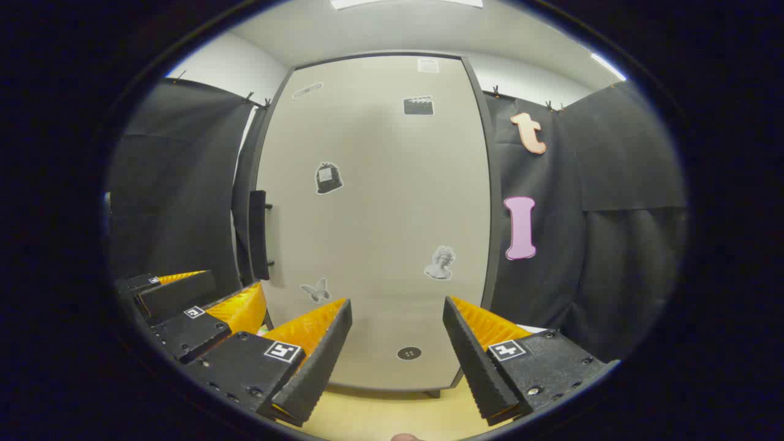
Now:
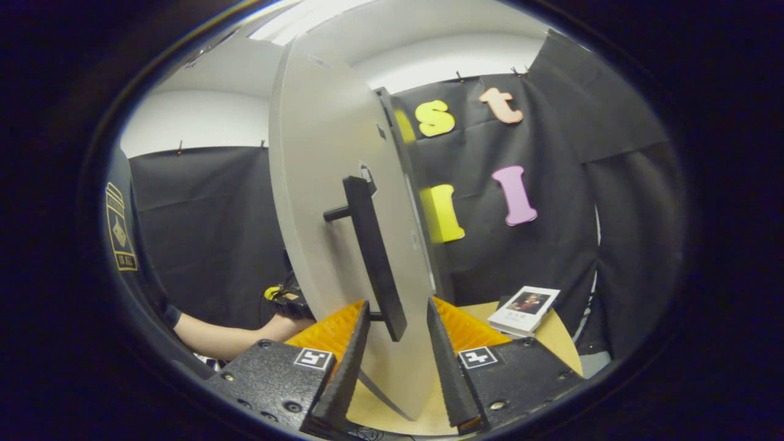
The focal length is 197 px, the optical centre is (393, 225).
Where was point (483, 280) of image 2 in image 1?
hidden
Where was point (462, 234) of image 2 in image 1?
hidden
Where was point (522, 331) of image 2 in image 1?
hidden
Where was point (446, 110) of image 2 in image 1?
hidden
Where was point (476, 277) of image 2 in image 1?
hidden
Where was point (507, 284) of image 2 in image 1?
hidden
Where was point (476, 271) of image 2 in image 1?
hidden
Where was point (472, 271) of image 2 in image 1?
hidden
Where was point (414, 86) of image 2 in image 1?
hidden
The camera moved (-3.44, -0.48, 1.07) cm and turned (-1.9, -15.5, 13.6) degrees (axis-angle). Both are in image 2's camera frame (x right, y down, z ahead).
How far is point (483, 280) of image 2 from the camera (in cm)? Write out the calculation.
Same point in image 1: hidden, so can't triangulate
Estimated depth ≈ 87.1 cm
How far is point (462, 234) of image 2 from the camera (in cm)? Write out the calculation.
Same point in image 1: hidden, so can't triangulate
Estimated depth ≈ 90.1 cm
